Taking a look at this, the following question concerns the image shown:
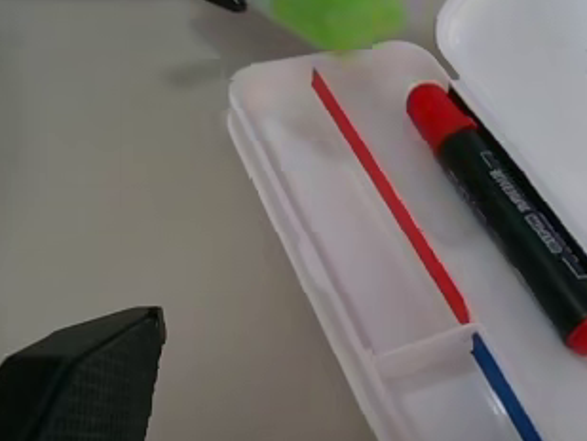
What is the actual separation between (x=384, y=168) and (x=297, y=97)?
4.5cm

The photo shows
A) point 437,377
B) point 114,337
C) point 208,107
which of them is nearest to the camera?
point 114,337

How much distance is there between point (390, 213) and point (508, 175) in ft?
0.147

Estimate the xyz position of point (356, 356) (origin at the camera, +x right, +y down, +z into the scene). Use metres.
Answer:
(0.020, 0.042, 0.232)

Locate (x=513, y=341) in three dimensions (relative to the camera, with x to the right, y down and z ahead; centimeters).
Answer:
(7.4, 4.1, 24.5)

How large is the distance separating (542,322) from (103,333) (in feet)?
0.645

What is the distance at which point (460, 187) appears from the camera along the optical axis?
0.903 ft

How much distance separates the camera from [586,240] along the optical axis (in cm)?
24.7

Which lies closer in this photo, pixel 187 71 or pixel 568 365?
pixel 568 365

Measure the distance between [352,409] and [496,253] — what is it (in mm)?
84

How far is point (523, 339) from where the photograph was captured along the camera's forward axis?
9.67 inches

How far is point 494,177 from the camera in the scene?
263mm

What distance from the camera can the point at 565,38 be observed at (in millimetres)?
261

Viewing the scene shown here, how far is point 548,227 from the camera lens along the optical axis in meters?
0.249

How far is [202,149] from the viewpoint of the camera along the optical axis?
0.302m

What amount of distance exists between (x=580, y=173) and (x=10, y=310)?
0.195 meters

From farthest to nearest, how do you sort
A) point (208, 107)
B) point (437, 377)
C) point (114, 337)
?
point (208, 107) > point (437, 377) > point (114, 337)

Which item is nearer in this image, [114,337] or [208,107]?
[114,337]

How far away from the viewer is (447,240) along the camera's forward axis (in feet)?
0.902

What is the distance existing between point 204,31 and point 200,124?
6.4 cm

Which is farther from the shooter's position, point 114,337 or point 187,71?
point 187,71

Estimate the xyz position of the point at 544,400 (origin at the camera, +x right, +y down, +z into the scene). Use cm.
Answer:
(8.0, 5.7, 23.0)

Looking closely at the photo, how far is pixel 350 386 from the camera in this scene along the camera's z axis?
0.235 metres
